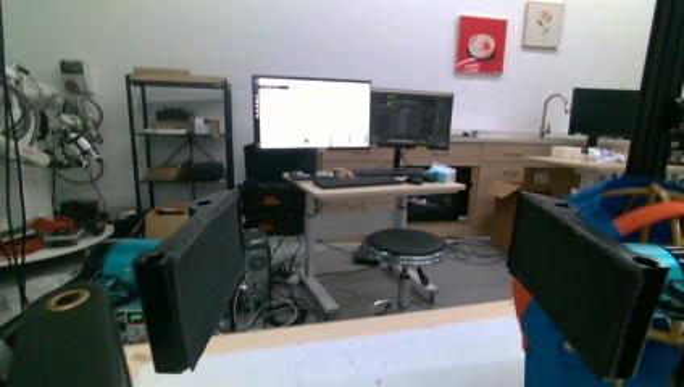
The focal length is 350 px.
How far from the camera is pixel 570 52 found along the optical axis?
344.1 centimetres

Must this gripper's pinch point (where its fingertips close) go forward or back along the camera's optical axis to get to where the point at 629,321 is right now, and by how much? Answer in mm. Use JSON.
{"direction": "back", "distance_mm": 50}

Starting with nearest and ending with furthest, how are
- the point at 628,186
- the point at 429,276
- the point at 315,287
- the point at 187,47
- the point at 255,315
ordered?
the point at 628,186 → the point at 255,315 → the point at 315,287 → the point at 429,276 → the point at 187,47

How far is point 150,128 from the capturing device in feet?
9.429

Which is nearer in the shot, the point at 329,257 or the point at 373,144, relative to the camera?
the point at 373,144

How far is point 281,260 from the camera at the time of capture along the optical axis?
2.373 metres

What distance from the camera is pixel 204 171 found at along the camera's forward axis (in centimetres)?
283.4

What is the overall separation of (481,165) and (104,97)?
3.081 meters

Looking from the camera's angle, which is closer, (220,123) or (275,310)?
(275,310)

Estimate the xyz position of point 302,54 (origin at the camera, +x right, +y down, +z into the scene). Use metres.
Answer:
(-0.342, -1.198, 3.006)

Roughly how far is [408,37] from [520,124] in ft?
4.661

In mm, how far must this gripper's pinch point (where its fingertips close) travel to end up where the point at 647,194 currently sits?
258

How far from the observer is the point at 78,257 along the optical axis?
2286 millimetres

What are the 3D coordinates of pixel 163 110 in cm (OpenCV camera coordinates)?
(-140.9, -65.4, 275.1)

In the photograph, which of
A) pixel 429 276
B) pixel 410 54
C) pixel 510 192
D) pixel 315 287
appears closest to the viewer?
pixel 315 287

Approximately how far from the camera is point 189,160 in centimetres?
303.6

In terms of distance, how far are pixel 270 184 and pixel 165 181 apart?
2.702ft

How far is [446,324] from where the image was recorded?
0.524 metres

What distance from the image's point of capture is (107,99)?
2786mm

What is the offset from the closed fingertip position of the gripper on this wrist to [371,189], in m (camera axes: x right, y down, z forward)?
(0.123, -0.025, 1.463)

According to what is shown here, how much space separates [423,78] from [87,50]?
278.0 cm

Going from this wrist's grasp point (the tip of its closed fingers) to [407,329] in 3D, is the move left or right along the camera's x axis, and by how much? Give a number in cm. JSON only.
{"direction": "right", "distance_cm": 8.6}

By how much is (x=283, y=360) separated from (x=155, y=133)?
8.837 feet

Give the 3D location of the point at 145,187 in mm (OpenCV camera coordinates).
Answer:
(-1657, -46, 2943)

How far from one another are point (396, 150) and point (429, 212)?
96.2 cm

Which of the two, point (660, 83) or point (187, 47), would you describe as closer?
point (660, 83)

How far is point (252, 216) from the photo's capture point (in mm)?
2850
